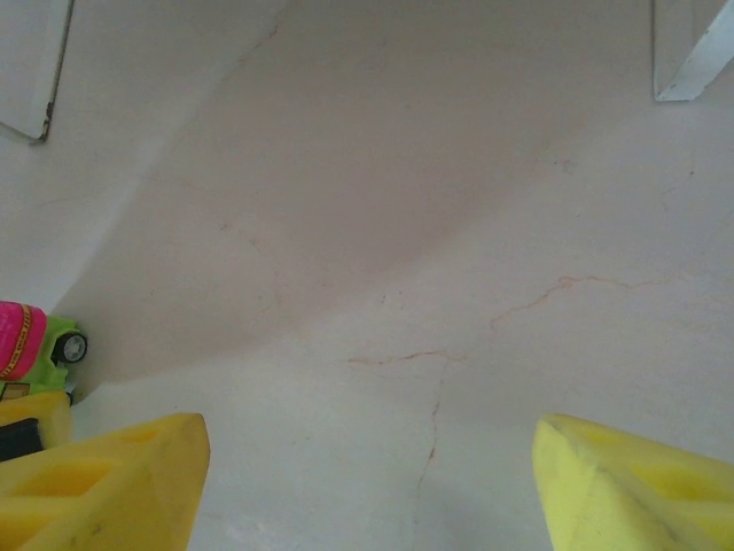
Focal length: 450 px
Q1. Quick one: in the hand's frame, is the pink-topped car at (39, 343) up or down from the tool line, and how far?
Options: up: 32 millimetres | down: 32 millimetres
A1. down: 32 millimetres

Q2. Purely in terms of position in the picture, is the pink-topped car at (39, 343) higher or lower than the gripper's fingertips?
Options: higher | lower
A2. higher

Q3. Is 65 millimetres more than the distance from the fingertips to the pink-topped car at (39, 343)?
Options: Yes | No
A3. No

